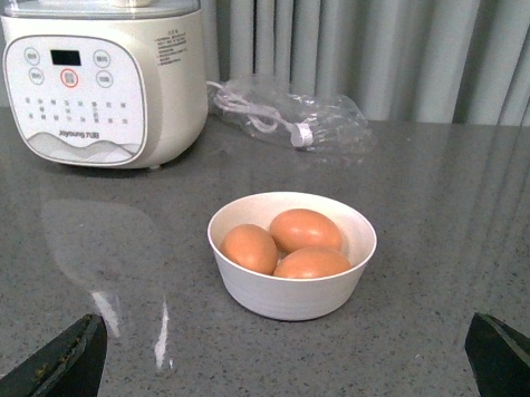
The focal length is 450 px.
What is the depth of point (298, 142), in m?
0.580
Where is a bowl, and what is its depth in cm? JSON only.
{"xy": [281, 299], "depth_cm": 28.3}
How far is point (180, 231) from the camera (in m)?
0.407
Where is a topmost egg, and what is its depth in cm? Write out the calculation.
Pixel: (297, 228)
Endpoints: (270, 231), (338, 228)
Span in pixels = √((338 − 270)² + (231 − 228)²) = 68 px
Physical span ≈ 5.2 cm
Depth = focal length × physical span / span in pixels = 450 × 5.2 / 68 = 34.4 cm
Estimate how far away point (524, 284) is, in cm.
34.0
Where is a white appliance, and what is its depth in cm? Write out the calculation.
Pixel: (105, 77)
Endpoints: (4, 63), (202, 56)
Span in pixels = √((202 − 4)² + (63 − 56)²) = 198 px
Physical span ≈ 20.7 cm
Depth = focal length × physical span / span in pixels = 450 × 20.7 / 198 = 47.0 cm
